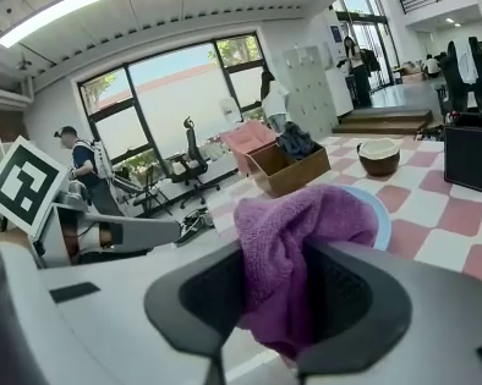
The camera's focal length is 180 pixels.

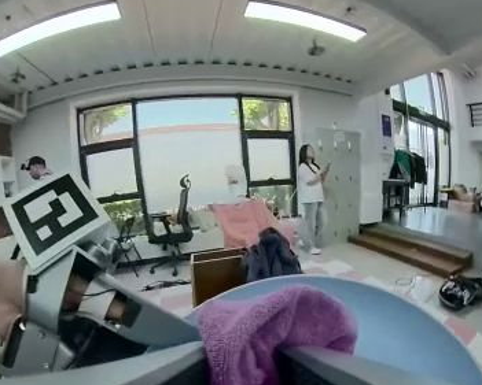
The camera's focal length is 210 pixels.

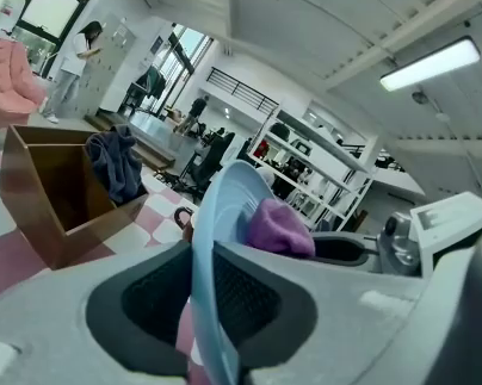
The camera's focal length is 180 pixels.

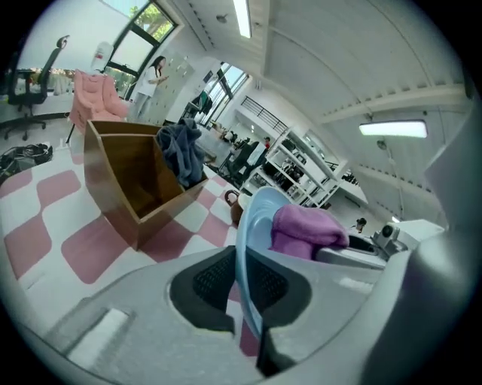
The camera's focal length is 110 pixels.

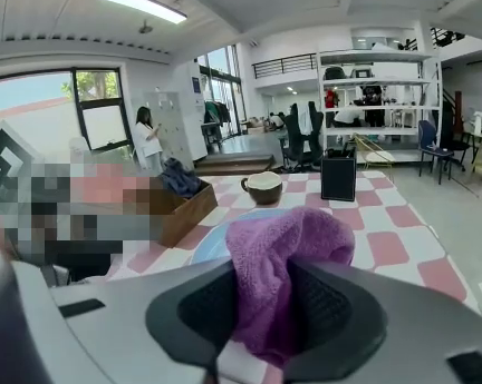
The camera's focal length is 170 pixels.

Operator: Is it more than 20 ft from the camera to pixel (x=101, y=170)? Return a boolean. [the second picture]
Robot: False
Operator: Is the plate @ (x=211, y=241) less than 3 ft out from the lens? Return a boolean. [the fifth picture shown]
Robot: True
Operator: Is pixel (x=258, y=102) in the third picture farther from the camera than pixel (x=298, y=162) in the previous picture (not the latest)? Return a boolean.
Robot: True
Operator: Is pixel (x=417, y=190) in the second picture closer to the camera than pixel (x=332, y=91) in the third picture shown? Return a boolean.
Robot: False
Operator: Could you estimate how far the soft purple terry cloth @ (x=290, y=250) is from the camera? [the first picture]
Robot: 0.3 ft.
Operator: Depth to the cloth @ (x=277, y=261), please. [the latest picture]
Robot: 0.3 ft.
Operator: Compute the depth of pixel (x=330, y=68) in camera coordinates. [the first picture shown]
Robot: 9.7 ft.
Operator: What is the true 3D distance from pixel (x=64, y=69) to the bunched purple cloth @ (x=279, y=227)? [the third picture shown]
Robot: 9.4 ft.
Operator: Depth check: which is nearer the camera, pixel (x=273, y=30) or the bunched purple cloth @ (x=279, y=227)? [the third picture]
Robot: The bunched purple cloth @ (x=279, y=227).
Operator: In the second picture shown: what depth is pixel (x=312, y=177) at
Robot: 9.1 ft.
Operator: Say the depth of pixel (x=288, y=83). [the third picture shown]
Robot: 13.3 ft.
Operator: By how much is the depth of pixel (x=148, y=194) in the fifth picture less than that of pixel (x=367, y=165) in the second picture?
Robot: 9.2 ft.
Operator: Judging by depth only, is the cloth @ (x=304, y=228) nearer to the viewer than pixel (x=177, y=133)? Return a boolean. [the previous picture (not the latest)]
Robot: True
